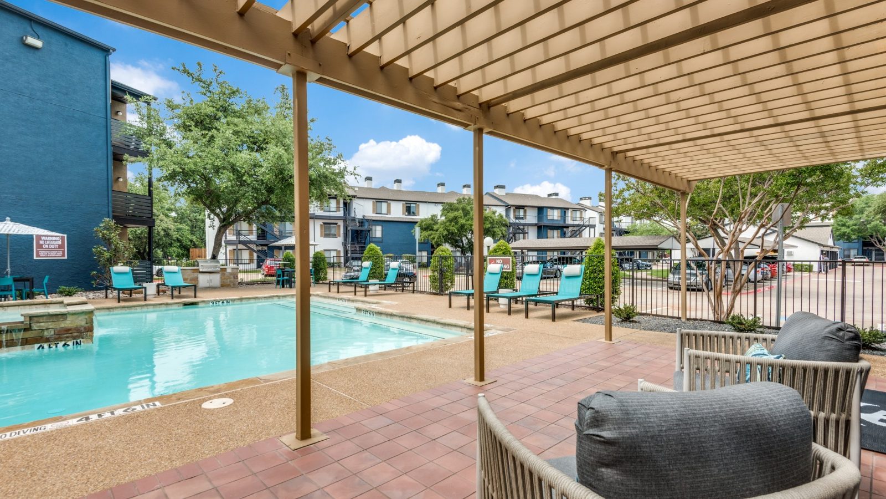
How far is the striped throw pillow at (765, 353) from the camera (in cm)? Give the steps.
Endpoints: (744, 355), (784, 355)
True size ≈ 23.4 cm
Apparent size = 784 − 744 = 40 px
Focal length ≈ 420 px
Depth = focal length × true size / apparent size = 420 × 23.4 / 40 = 245.7 cm
